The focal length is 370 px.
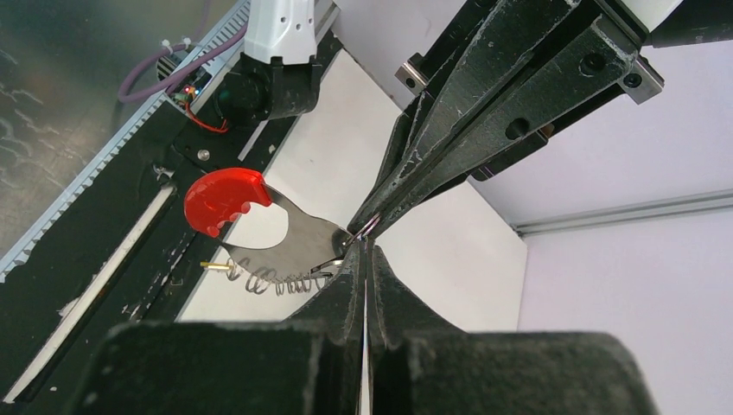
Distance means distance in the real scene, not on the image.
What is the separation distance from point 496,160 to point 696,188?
31.90 inches

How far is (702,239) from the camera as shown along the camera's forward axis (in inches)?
28.71

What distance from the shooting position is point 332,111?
629 millimetres

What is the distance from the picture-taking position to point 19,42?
364 millimetres

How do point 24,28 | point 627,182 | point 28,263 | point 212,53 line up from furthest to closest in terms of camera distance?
point 627,182, point 212,53, point 24,28, point 28,263

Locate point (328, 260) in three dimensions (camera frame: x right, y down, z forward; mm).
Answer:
(-19, 24, 168)

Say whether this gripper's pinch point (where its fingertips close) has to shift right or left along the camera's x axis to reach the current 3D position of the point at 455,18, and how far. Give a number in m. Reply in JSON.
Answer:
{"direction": "right", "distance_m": 0.039}

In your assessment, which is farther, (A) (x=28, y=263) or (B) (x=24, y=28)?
(B) (x=24, y=28)

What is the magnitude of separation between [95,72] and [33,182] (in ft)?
0.444

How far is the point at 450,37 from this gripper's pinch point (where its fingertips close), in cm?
10.1

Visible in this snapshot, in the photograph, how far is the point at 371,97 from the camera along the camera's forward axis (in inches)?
27.64

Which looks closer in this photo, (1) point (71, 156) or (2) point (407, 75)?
(2) point (407, 75)

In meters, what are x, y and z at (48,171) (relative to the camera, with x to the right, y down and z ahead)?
(-0.314, -0.035, 0.361)

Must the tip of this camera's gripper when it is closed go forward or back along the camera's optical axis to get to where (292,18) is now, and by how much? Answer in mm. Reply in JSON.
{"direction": "forward", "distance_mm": 219}

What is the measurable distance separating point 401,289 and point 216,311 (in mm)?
415

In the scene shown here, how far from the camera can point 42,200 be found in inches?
13.92

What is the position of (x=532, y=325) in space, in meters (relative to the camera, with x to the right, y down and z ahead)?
(0.384, 0.277, 0.872)

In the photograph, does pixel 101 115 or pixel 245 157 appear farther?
pixel 245 157

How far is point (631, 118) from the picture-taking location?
2.191ft

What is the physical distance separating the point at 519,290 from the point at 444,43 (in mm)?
880

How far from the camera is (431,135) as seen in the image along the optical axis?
15.2 centimetres

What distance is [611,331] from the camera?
750 millimetres

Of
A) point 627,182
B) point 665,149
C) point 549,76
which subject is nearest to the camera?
point 549,76

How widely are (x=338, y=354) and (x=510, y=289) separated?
0.943 m

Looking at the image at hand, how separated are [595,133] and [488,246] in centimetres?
32.4

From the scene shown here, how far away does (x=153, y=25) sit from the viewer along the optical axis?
451 millimetres

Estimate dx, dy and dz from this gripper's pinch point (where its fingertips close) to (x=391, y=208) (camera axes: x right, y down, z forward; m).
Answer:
(0.011, -0.016, 0.012)
